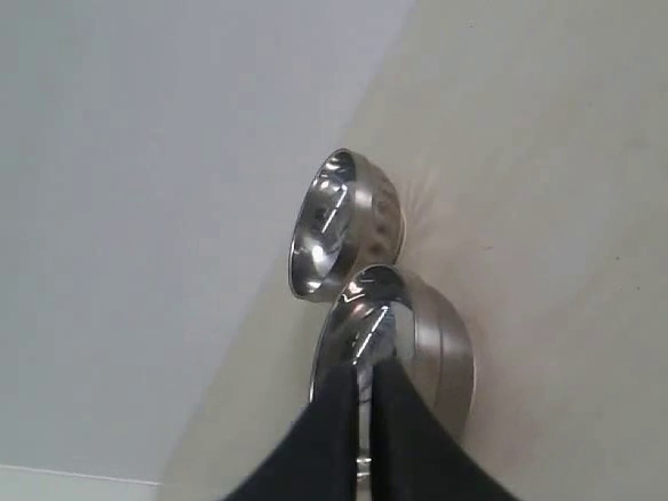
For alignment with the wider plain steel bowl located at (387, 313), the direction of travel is right.
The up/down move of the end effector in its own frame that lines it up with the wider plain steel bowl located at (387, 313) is 0.101 metres down.
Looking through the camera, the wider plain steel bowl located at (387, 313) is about 0.383 metres away.
